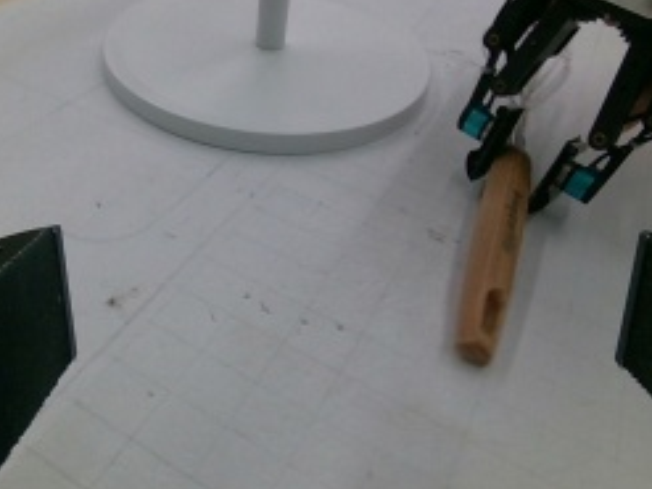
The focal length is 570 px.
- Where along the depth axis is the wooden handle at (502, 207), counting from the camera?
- Approximately 25.7 cm
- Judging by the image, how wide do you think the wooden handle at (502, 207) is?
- Approximately 1.9 cm
